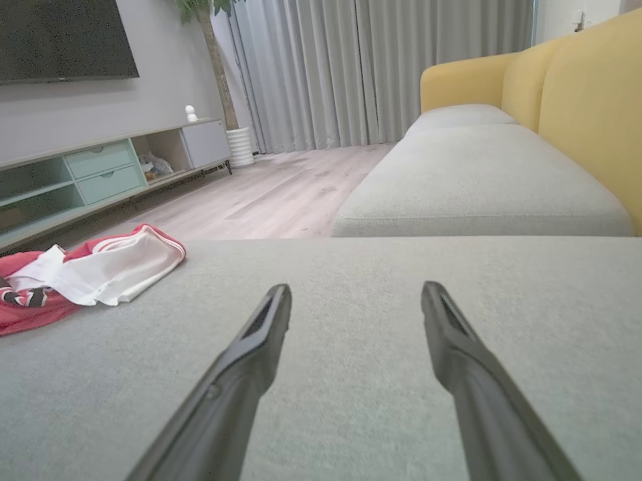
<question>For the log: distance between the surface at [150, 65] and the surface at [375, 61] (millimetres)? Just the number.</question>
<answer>2070</answer>
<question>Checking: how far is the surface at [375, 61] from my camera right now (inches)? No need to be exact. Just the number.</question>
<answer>136</answer>
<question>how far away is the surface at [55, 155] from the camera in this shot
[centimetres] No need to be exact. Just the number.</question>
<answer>190</answer>
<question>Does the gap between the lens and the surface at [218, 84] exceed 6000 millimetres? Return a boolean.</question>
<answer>false</answer>
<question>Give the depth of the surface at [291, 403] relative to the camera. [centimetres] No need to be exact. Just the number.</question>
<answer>21</answer>
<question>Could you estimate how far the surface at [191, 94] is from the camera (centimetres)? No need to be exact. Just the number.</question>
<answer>330</answer>
